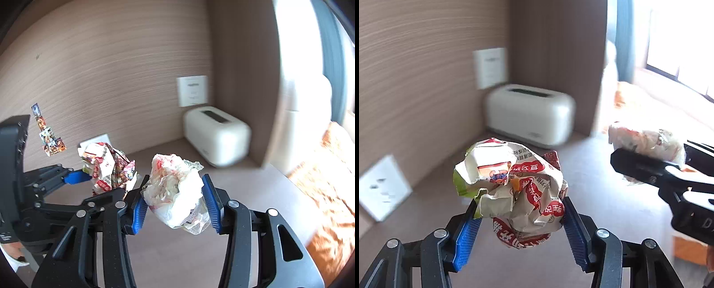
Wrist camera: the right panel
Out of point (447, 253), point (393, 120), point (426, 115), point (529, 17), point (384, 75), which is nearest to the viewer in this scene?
point (447, 253)

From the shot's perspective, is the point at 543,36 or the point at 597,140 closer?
the point at 543,36

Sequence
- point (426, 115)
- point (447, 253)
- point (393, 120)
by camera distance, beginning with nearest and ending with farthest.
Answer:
point (447, 253)
point (393, 120)
point (426, 115)

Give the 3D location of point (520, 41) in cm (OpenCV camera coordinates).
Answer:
(-3.0, -24.2, 34.6)

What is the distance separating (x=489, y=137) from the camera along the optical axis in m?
0.36

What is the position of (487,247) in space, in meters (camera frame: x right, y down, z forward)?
(-0.058, 0.127, 0.176)

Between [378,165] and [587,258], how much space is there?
269mm

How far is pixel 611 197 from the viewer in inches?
9.95

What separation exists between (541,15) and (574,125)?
0.27m

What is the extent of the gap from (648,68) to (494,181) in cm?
256.5

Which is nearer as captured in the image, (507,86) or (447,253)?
(447,253)

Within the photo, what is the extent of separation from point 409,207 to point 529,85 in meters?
0.36

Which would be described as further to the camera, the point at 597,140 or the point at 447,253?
the point at 597,140

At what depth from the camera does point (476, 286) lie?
13.2 centimetres

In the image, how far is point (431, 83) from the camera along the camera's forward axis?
223 millimetres

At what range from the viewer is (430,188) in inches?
9.39

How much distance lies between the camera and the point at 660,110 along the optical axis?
4.709ft

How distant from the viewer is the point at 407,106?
0.645ft

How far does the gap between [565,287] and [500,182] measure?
160 mm

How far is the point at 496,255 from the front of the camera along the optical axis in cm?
16.8

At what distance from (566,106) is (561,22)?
0.602 feet

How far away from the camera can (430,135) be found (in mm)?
252

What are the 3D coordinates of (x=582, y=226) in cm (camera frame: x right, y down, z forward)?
(2.5, 4.3, 8.1)
